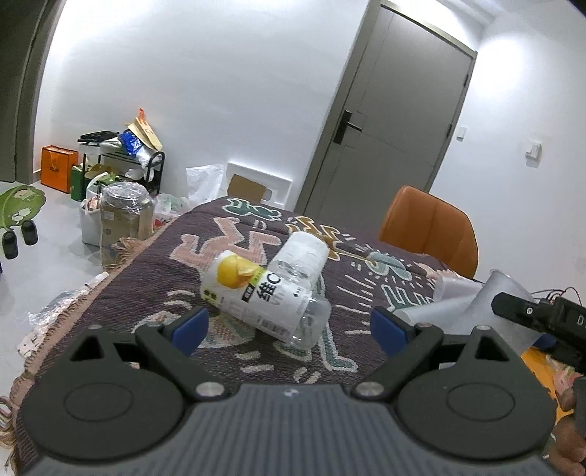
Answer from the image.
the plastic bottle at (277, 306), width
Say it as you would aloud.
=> Fifty-eight millimetres.
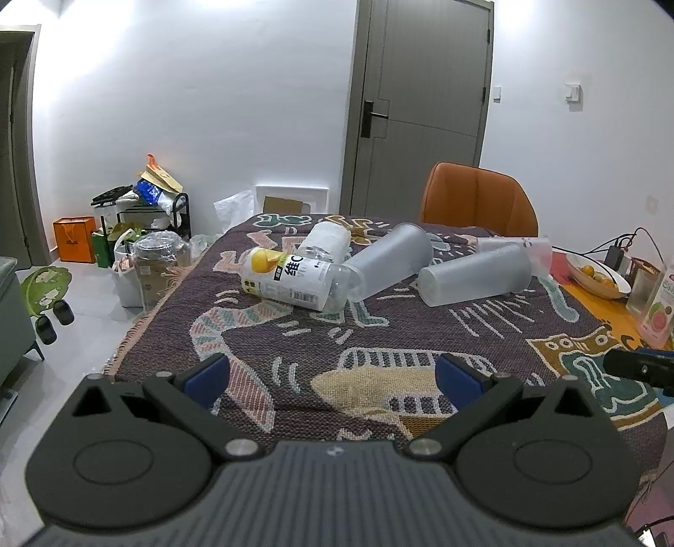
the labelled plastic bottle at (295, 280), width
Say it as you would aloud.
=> Fifty-nine millimetres.
